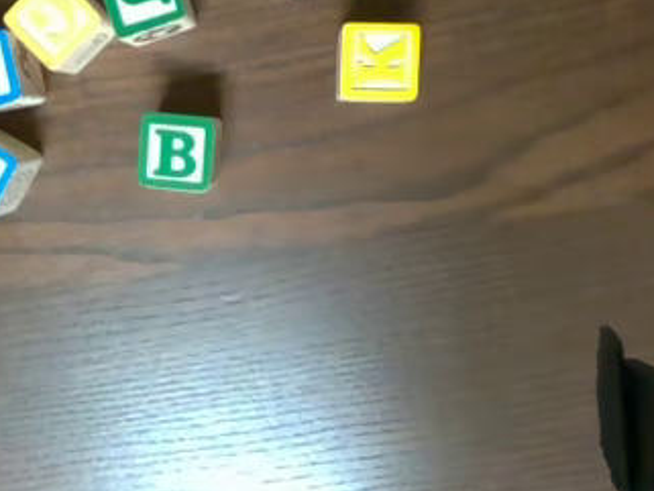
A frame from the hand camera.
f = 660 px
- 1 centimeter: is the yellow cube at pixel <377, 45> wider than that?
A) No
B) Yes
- B) Yes
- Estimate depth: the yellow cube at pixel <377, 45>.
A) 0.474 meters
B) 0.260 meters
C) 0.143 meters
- B) 0.260 meters
